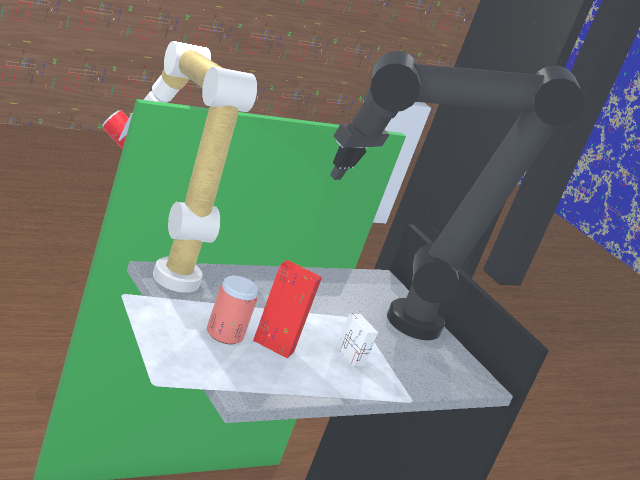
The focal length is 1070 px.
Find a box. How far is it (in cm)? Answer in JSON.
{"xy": [287, 308], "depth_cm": 219.5}
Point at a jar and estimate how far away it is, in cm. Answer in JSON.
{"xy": [232, 310], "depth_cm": 216.2}
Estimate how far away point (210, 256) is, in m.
2.673
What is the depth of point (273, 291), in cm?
219.6
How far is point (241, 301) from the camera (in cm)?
215.7
